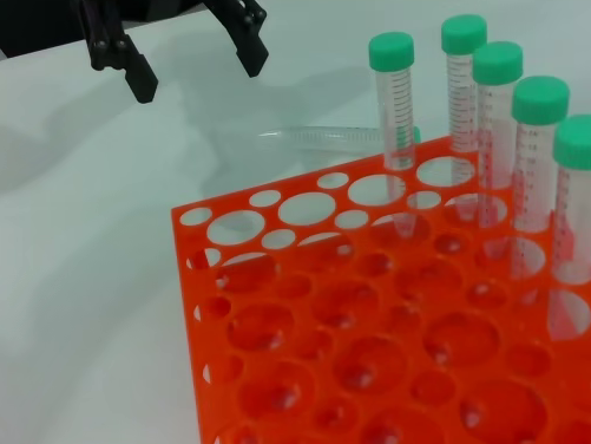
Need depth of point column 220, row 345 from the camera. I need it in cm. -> 29.2 cm, roughly.
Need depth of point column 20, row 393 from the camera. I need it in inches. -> About 14.6 in.
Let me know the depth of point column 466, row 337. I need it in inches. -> That's 11.2 in.
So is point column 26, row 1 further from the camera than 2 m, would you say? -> no
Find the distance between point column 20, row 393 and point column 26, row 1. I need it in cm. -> 109.4 cm or so.
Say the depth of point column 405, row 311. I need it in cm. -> It's roughly 29.3 cm from the lens.
